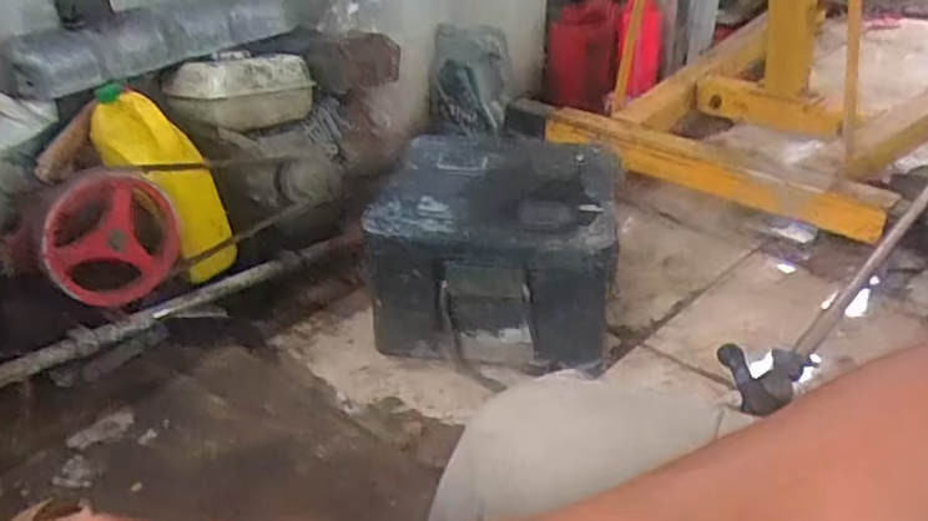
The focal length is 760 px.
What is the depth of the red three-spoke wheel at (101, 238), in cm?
104.9
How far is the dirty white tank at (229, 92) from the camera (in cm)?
123.2
